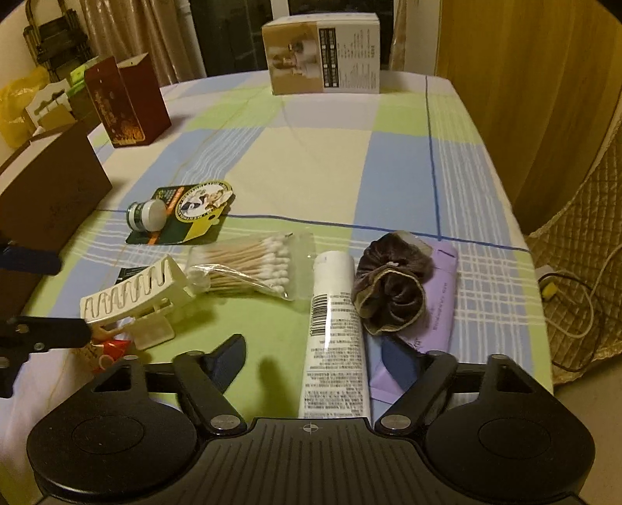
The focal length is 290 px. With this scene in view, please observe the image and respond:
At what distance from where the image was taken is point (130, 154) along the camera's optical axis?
386mm

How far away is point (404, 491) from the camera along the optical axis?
37mm

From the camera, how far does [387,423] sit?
57mm

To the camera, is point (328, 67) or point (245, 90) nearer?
point (328, 67)

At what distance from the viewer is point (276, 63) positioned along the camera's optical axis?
0.383 m

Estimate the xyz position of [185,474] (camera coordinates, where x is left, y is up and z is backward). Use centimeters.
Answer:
(2.3, -3.9, -4.1)

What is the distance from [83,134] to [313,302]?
0.354m

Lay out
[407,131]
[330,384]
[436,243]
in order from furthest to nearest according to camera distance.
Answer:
[407,131] > [436,243] > [330,384]

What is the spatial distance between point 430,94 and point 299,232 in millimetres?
384

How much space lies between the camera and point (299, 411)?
150mm

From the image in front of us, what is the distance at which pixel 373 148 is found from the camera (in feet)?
1.020

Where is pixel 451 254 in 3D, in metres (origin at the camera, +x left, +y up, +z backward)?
(-0.107, 0.010, -0.193)

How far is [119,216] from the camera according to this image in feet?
0.965

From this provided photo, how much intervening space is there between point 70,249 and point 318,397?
34.1cm

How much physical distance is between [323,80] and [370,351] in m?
0.427

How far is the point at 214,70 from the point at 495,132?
1852 mm

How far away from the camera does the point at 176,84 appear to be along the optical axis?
0.580m

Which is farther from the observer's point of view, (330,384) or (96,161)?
(96,161)

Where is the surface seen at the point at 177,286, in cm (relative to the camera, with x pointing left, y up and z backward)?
(8.3, -1.2, -17.5)

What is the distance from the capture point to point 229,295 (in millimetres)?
214

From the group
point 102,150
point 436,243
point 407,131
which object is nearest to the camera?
point 436,243

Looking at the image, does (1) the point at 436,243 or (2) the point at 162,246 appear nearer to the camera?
(1) the point at 436,243

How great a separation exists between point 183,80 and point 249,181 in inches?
62.50
